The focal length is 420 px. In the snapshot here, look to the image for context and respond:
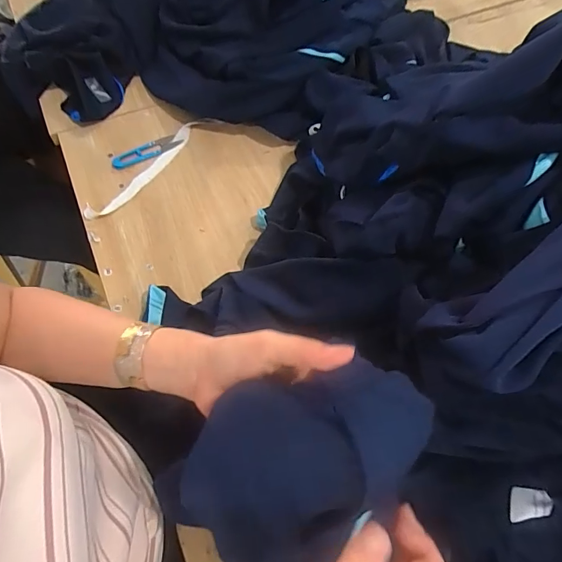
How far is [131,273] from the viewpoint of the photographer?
59.5cm

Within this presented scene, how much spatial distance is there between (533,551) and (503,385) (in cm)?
17.6

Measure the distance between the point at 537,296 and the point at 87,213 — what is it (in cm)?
57.2

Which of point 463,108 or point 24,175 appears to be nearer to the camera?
point 463,108

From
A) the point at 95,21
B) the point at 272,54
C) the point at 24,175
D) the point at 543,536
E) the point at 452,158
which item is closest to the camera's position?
the point at 543,536

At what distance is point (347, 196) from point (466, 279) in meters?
0.184

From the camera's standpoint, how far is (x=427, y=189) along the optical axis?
455 millimetres

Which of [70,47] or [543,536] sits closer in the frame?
[543,536]

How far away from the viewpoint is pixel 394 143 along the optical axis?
0.477m

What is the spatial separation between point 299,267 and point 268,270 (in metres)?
0.054

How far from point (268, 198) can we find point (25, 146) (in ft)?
1.566

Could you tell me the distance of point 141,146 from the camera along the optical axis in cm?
68.0

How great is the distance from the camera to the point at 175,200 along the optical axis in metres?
0.653

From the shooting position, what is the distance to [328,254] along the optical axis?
507mm

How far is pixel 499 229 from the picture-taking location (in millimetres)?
395

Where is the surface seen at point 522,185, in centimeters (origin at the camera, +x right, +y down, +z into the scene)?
(21.2, -8.4, 38.8)

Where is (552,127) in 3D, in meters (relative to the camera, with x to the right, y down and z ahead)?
(0.221, -0.126, 0.362)

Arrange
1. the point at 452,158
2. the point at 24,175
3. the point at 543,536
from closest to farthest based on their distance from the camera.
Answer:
1. the point at 543,536
2. the point at 452,158
3. the point at 24,175

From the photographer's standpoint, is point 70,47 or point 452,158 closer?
point 452,158

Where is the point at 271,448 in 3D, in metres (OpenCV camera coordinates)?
(-0.007, 0.110, 0.279)

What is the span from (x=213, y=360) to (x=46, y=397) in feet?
0.353

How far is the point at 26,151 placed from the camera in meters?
0.758

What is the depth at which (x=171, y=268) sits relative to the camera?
613 mm
